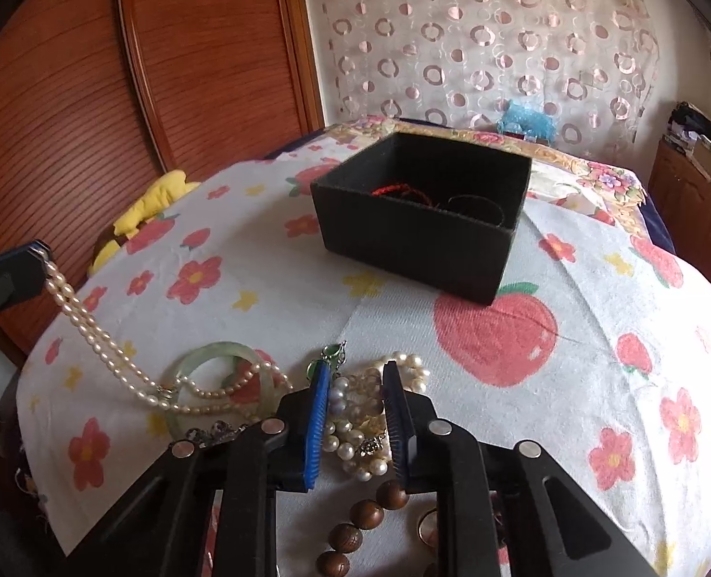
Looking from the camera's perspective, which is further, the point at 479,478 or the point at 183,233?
the point at 183,233

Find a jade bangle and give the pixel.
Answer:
(213,353)

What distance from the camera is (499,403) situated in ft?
0.41

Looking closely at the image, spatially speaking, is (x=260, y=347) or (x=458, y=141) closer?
(x=260, y=347)

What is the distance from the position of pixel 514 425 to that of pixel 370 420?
0.236 feet

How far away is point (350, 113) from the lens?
1.98m

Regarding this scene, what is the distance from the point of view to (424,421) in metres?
0.08

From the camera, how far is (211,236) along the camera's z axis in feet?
0.87

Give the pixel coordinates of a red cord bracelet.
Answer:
(391, 188)

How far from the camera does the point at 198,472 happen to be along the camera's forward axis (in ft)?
0.19

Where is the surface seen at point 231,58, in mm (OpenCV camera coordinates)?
(-434, -813, 739)

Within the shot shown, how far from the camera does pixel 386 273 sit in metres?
0.20

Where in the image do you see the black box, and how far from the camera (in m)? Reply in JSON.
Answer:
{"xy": [420, 214], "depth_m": 0.151}

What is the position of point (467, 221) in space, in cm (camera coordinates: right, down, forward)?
(5.5, -3.3, 13.7)

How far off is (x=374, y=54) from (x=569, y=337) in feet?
7.15

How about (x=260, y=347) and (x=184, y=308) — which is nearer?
(x=260, y=347)

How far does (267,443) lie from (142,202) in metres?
0.65

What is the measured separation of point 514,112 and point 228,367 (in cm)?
205.5

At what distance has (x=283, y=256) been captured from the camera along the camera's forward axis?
226mm

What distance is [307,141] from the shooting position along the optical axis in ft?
3.58

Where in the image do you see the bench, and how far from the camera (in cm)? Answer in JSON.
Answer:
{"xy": [598, 382], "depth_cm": 11.9}

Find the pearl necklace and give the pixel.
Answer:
(117, 358)
